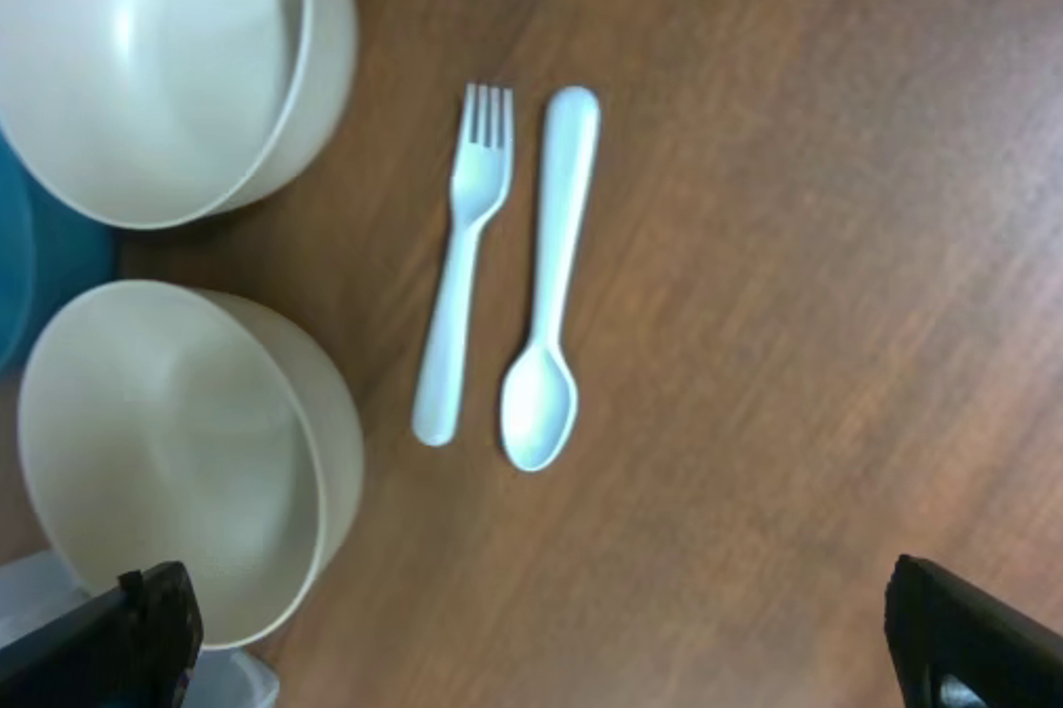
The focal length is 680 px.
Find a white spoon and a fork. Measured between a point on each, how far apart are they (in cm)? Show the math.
White spoon: pixel (538, 408), depth ≈ 29.9 cm
Fork: pixel (482, 167), depth ≈ 29.1 cm
Gap in the image plane ≈ 10.7 cm
Depth gap = 29.9 − 29.1 = 0.8 cm
Straight-line distance = √(gap in the image plane² + depth gap²) = √(10.7² + 0.8²) = 10.7 cm
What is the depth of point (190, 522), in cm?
36.7
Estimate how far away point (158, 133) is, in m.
0.329
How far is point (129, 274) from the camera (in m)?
0.367
